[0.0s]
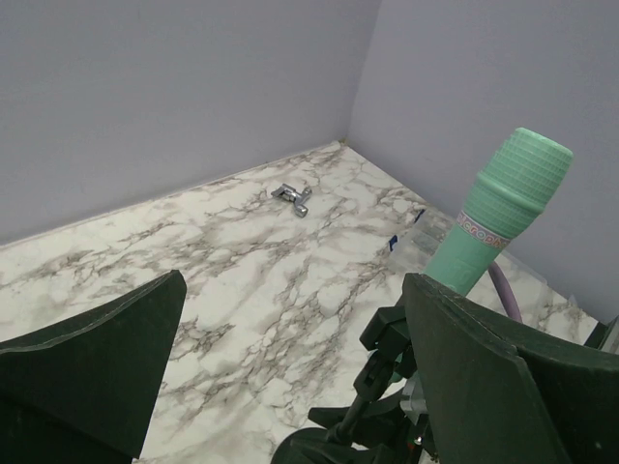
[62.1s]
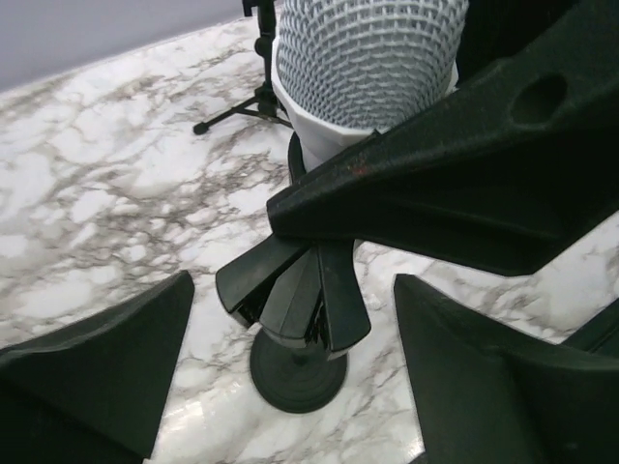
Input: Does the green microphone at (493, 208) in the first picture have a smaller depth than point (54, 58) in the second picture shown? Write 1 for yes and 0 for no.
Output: 1
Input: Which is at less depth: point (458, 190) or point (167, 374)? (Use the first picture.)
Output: point (167, 374)
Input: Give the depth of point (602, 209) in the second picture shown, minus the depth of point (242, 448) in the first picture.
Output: -14.5 inches
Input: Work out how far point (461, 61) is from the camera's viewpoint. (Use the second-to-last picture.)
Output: 29.9 inches
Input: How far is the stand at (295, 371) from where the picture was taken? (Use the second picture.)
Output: 16.0 inches
